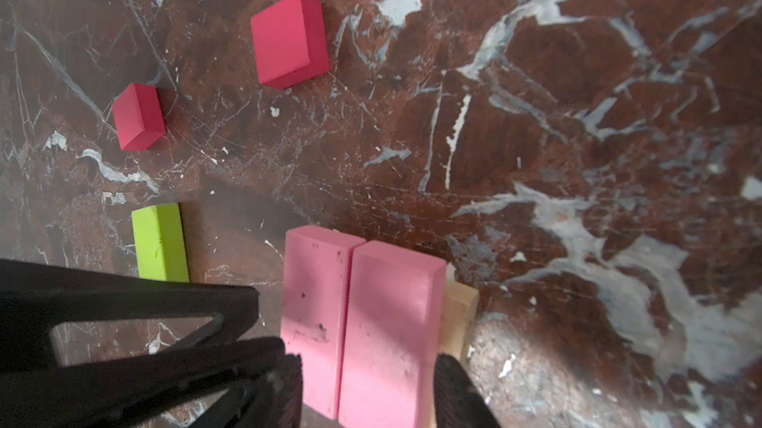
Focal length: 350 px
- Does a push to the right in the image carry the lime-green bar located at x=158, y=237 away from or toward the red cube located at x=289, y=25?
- toward
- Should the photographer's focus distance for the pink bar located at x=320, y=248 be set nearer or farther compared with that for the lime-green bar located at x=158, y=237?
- nearer
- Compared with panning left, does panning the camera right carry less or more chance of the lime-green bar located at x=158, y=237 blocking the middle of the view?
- less
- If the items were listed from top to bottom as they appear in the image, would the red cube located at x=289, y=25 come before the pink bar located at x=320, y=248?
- yes
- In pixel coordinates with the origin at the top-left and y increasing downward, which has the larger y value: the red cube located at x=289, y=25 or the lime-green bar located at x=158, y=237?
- the lime-green bar
